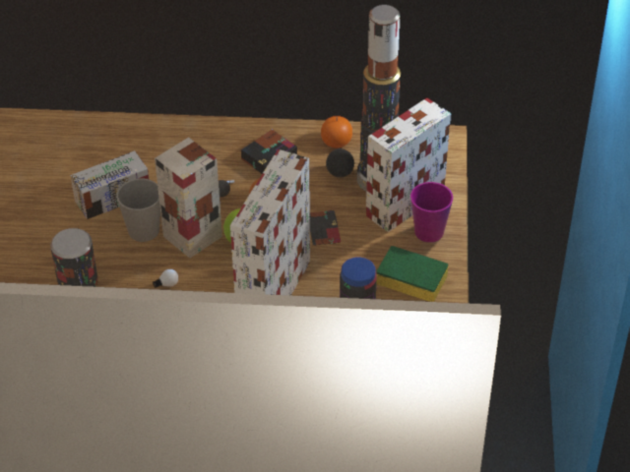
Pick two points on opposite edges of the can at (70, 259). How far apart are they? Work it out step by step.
True span ≈ 7.3 cm
Edge pixels: (53, 262), (94, 255)
Span in pixels = √((94 - 53)² + (262 - 255)²) = 42 px
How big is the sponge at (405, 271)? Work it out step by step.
True span ≈ 12.0 cm
Edge pixels: (381, 263), (442, 283)
Span in pixels = √((442 - 381)² + (283 - 263)²) = 64 px
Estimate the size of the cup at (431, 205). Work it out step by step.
True span ≈ 11.3 cm
Edge pixels: (431, 182), (431, 242)
Span in pixels = 242 - 182 = 60 px
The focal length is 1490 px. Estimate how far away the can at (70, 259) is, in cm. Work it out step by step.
Depth = focal length · true span / span in pixels = 1490 · 7.3 / 42 = 259.0 cm
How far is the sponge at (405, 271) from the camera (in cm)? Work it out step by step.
Depth = focal length · true span / span in pixels = 1490 · 12.0 / 64 = 279.4 cm
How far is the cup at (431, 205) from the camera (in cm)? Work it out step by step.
Depth = focal length · true span / span in pixels = 1490 · 11.3 / 60 = 280.6 cm
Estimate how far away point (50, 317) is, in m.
2.14
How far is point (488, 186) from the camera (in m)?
3.96
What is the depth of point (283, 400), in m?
2.25
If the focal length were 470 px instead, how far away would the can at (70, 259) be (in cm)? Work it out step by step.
Depth = focal length · true span / span in pixels = 470 · 7.3 / 42 = 81.7 cm
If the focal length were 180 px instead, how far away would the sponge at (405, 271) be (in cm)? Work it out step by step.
Depth = focal length · true span / span in pixels = 180 · 12.0 / 64 = 33.8 cm
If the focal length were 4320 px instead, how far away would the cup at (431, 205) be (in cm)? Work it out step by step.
Depth = focal length · true span / span in pixels = 4320 · 11.3 / 60 = 813.6 cm
